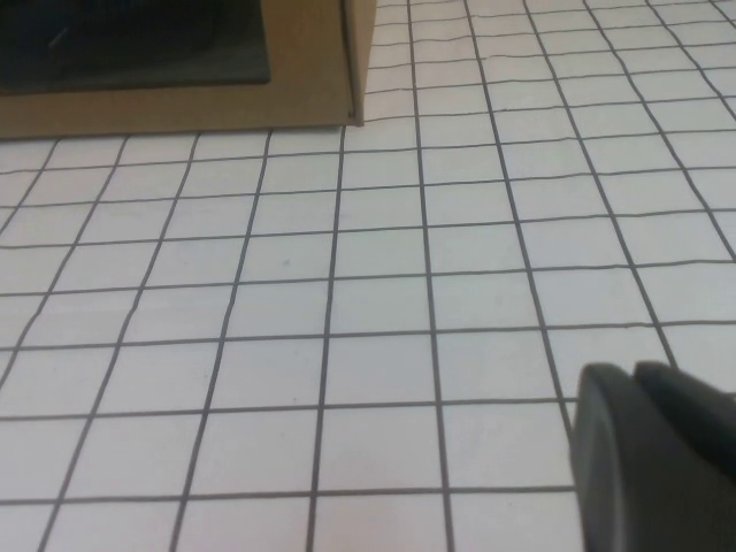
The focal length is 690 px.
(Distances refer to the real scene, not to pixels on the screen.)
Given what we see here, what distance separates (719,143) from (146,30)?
1.147 ft

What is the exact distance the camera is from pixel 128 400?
292 mm

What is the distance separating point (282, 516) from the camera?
24.6 cm

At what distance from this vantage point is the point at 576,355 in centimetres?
29.5

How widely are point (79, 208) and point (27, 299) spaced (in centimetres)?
7.8

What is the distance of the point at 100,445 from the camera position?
275 mm

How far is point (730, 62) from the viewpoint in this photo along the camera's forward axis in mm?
492

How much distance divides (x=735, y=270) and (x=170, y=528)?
10.71 inches

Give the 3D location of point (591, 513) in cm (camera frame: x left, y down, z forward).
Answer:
(-3.5, 3.4, 10.4)

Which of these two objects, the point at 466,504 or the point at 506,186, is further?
the point at 506,186

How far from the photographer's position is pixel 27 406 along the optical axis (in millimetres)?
293

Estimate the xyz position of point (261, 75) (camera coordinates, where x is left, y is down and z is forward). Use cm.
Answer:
(6.0, -12.8, 42.8)

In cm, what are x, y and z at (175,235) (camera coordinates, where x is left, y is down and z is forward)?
(10.0, -2.7, 37.8)

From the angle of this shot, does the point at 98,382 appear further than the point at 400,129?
No

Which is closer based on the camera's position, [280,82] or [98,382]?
[98,382]

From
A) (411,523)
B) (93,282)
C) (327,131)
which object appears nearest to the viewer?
(411,523)

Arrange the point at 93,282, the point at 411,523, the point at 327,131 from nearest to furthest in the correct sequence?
the point at 411,523 < the point at 93,282 < the point at 327,131

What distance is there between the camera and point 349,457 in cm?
26.3

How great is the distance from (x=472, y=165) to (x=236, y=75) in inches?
6.09

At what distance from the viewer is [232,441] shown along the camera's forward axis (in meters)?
0.27

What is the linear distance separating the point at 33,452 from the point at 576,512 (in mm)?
205

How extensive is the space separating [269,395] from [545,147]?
23.8 cm

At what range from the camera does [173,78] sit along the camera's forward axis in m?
0.43
